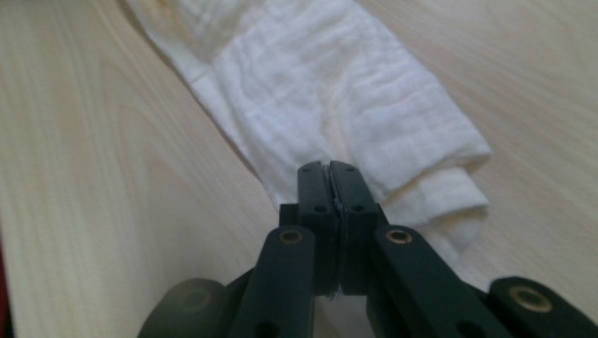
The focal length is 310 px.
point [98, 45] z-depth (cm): 18
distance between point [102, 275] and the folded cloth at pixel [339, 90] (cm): 12
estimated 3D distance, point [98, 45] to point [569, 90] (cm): 24
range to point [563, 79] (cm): 12
